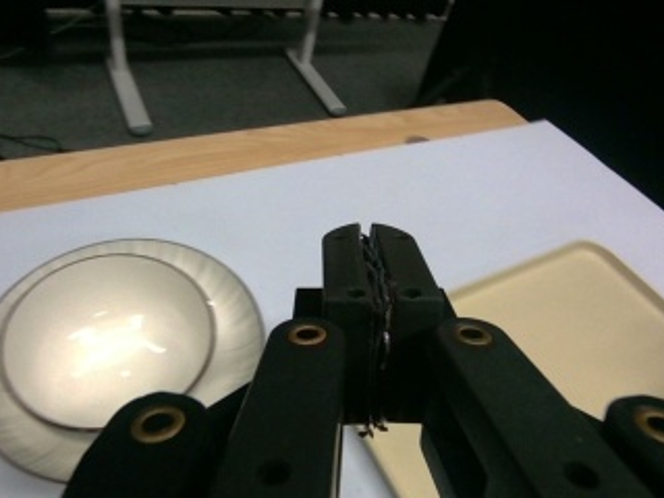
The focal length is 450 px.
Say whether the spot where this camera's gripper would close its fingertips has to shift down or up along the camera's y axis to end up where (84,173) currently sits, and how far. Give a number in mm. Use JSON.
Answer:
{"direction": "up", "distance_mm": 86}

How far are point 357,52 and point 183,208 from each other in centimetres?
201.5

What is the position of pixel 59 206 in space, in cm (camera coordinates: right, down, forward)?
(-24.6, -3.8, 39.7)

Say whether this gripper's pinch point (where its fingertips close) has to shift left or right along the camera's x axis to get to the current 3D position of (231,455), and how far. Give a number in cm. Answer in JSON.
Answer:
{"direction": "left", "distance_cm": 1.8}

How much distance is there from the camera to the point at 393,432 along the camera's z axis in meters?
0.327

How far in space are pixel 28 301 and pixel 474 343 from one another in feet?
0.900

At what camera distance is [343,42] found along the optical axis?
2251 millimetres

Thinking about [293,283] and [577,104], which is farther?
[577,104]

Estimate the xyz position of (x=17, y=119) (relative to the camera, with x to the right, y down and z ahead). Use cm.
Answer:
(-99.2, -40.9, 138.7)

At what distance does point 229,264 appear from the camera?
0.395m

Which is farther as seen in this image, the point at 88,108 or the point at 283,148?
the point at 88,108

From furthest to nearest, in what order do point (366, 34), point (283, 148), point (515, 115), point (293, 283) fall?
point (366, 34) → point (515, 115) → point (283, 148) → point (293, 283)

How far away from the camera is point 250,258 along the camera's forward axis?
1.331 ft

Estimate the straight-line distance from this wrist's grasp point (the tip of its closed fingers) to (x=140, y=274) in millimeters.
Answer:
221

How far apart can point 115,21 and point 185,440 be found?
1775 millimetres

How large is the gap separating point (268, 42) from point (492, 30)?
1.081 metres

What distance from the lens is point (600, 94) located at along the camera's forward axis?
1092 millimetres

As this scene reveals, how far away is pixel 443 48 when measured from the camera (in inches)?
63.49

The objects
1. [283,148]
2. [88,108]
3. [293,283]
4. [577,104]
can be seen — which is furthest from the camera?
[88,108]

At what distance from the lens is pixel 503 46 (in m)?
1.372

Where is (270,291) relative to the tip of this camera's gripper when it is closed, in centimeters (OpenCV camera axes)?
(-6.0, 2.9, 27.3)

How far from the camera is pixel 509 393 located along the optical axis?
0.199 ft

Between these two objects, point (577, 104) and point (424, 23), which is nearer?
point (577, 104)

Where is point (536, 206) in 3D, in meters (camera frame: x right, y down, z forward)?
(0.254, -0.053, 0.566)

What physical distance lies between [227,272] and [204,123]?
4.389ft

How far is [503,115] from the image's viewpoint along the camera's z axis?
757mm

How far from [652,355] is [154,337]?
1.487 feet
